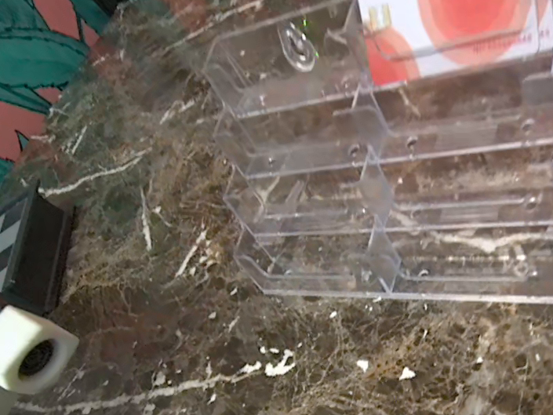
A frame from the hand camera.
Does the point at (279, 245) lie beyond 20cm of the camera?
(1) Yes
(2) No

1

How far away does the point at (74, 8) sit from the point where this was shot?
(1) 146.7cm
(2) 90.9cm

2

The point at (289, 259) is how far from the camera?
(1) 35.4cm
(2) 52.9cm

1

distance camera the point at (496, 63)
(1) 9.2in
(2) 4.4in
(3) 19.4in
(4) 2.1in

1

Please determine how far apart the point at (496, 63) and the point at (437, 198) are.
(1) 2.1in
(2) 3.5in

2

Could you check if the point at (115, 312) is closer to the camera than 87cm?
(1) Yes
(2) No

1

